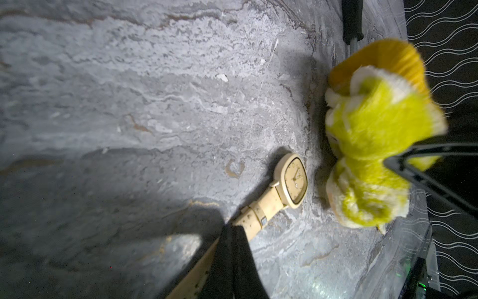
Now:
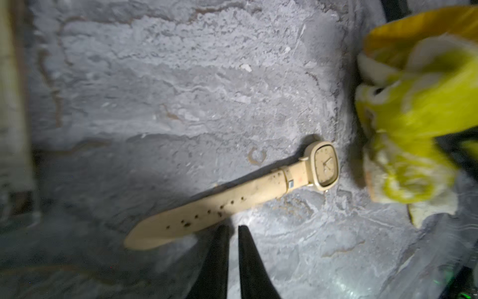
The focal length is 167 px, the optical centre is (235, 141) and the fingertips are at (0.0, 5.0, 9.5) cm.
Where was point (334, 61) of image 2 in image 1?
[304, 74]
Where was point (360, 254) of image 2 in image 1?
[335, 258]
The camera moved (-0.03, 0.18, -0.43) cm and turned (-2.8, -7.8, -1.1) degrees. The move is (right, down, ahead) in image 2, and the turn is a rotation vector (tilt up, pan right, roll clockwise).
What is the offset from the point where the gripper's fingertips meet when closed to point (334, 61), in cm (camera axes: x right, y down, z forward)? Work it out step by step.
Same point in image 1: (304, 74)
Lens distortion: small
Without the rotation = (304, 74) rotated by (2.8, 7.8, 1.1) degrees = (336, 61)
Parallax in x = 336 - 334 = 2 px, too small to triangulate
Depth by eye: about 15.4 cm
Right of the camera: about 9.1 cm
Down from the camera: about -6.9 cm
From the fingertips = (right, down, depth) - fingertips = (9.1, -6.9, 15.4) - (0.0, 5.0, 9.5) = (9.1, -11.9, 5.9) cm
Would closing now pinch that exact spot? no
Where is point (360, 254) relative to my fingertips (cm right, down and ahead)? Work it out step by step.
Same point in image 1: (335, 258)
Lens distortion: small
Without the rotation = (335, 258) rotated by (2.8, 7.8, 1.1) degrees = (362, 259)
Parallax in y = 259 - 254 = 5 px, too small to triangulate
Depth by eye: about 16.7 cm
Right of the camera: about 12.5 cm
Down from the camera: about 10.6 cm
From the fingertips = (right, down, depth) - fingertips = (12.5, 10.6, 16.7) - (0.0, 5.0, 9.5) = (12.5, 5.6, 7.2) cm
Would closing now pinch that exact spot? no
